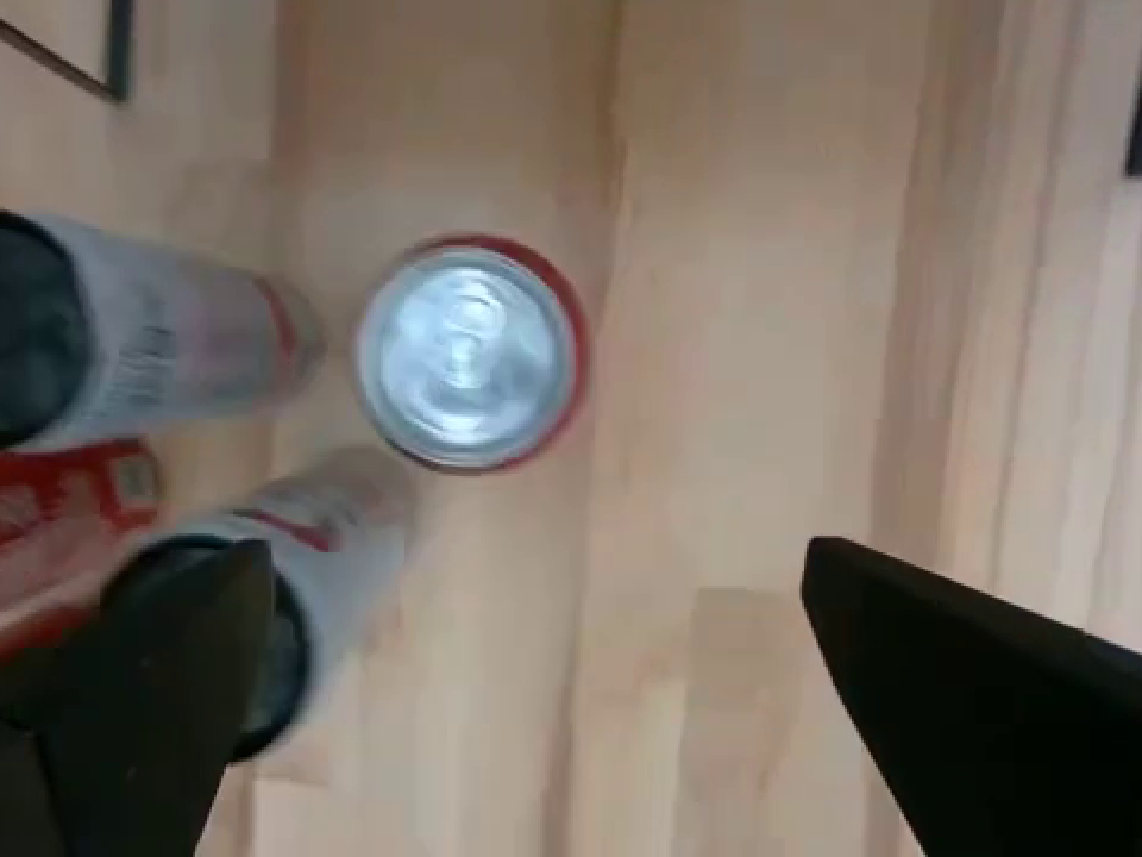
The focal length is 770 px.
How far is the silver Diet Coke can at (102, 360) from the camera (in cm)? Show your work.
Real size ≈ 4.9 cm
Opposite edges: (102, 232), (102, 436)
Size in pixels = 436 - 232 = 204 px
Depth = focal length * real size / size in pixels = 770 * 4.9 / 204 = 18.5 cm
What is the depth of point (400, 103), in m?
0.31
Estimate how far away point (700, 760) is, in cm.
32.5
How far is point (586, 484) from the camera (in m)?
0.32
